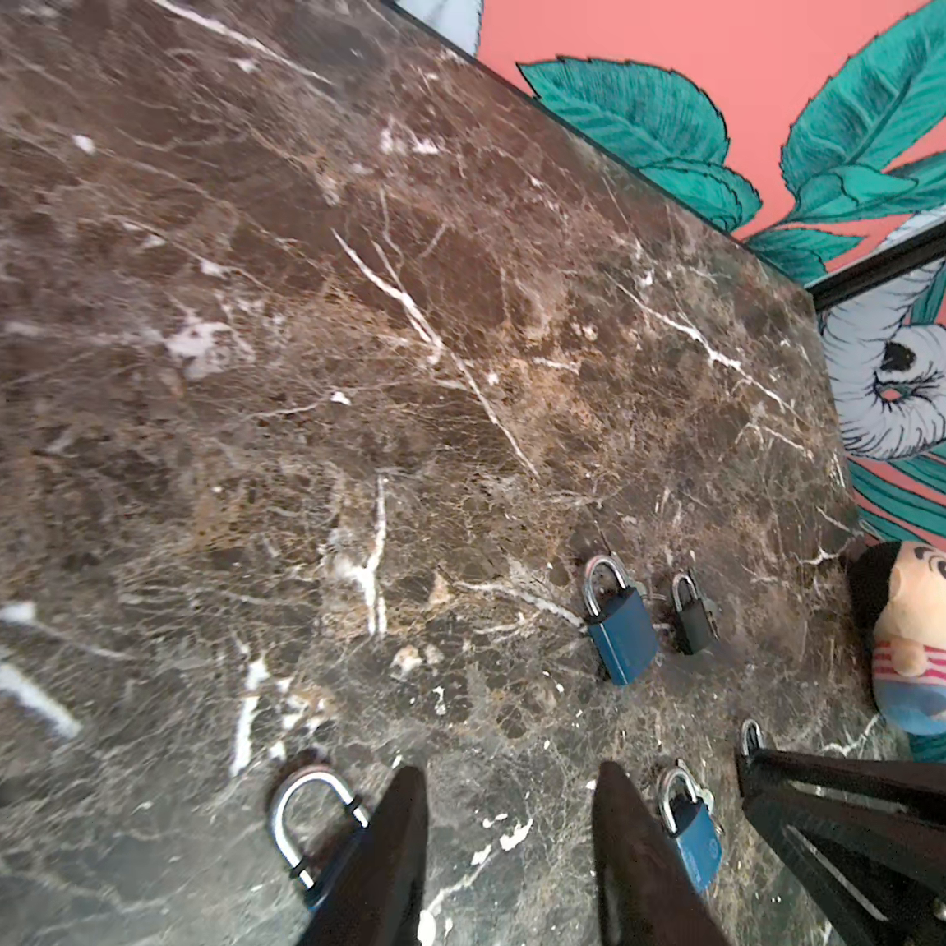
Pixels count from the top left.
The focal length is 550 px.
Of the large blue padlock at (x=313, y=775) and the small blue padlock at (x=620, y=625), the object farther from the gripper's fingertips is the small blue padlock.
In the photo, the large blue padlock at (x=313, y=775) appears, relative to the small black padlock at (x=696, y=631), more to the left.
